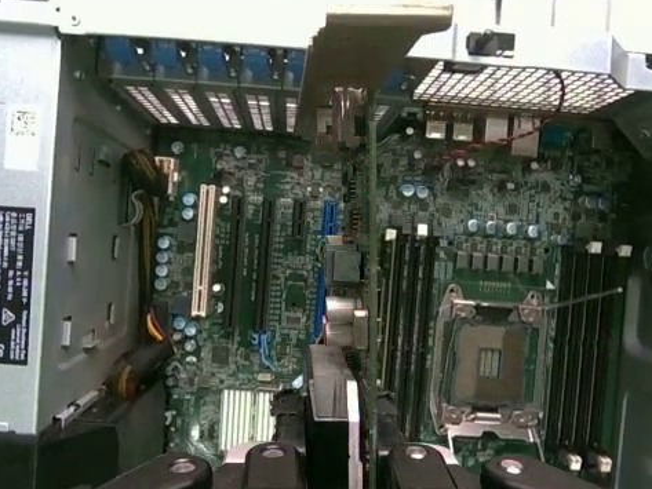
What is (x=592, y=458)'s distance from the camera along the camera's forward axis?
361mm

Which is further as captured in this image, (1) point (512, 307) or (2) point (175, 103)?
(1) point (512, 307)

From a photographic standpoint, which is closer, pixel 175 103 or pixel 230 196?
pixel 175 103

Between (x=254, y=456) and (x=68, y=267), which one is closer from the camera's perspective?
(x=254, y=456)

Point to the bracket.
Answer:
(368, 39)

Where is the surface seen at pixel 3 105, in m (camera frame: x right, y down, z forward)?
(-0.131, -0.056, 0.213)

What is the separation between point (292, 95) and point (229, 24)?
0.199 ft

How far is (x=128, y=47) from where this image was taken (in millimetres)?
239

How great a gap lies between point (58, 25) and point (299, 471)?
19.9 cm

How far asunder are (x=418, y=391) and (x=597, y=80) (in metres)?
0.216

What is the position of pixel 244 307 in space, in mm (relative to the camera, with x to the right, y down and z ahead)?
(-55, 43, 362)

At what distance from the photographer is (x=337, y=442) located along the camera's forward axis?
0.119 m

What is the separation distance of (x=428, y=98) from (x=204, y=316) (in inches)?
7.64

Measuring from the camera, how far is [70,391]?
0.248 metres

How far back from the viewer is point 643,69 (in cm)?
24.2

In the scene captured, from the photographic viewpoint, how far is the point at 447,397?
1.210 feet

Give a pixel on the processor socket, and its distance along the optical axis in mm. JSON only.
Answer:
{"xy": [490, 362], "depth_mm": 373}

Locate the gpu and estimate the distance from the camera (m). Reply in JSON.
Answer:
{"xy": [331, 430], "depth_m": 0.119}

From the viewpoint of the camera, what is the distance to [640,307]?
36.8cm

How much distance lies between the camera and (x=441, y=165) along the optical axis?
1.208 feet
